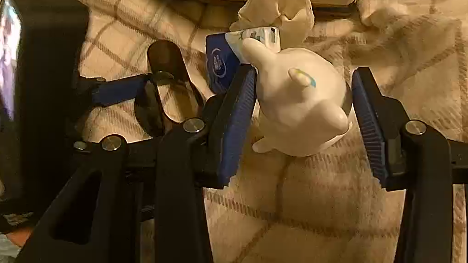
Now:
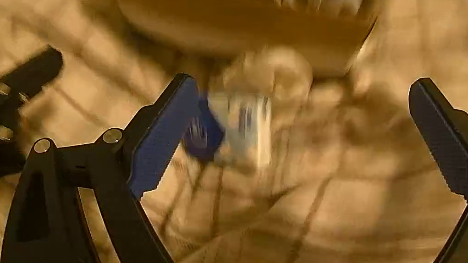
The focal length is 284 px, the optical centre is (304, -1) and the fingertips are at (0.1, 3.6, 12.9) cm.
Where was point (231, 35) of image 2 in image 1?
out of view
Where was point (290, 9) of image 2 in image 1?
out of view
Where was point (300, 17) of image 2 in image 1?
out of view
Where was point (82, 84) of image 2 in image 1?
[120, 40]
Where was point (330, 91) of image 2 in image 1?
[342, 24]
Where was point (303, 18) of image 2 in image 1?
out of view
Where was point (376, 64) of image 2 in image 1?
out of view
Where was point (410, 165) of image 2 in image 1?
[406, 71]
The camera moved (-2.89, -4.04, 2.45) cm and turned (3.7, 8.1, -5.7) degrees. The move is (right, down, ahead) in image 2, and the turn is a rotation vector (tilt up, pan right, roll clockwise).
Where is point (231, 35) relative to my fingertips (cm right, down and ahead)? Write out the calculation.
In image 1: out of view, so can't triangulate
Depth ≈ 20.4 cm
Right of the camera ≈ -5.4 cm
Down from the camera ≈ 2.7 cm
From the fingertips = (right, down, depth) − fingertips = (-5.4, 2.7, 20.4) − (0.1, 3.6, 12.9) = (-5.5, -0.9, 7.5) cm
Is that point where the fingertips would close? no
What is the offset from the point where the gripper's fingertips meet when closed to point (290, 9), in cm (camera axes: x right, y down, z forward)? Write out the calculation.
In image 1: out of view, so can't triangulate
Depth ≈ 17.7 cm
Right of the camera = (x − centre x) × depth / focal length = (290 − 304) × 17.7 / 284 = -0.9 cm
Down from the camera = (y − centre y) × depth / focal length = (9 − (-1)) × 17.7 / 284 = 0.6 cm
From the fingertips = (right, down, depth) − fingertips = (-0.9, 0.6, 17.7) − (0.1, 3.6, 12.9) = (-1.0, -3.0, 4.8) cm
Is that point where the fingertips would close? no
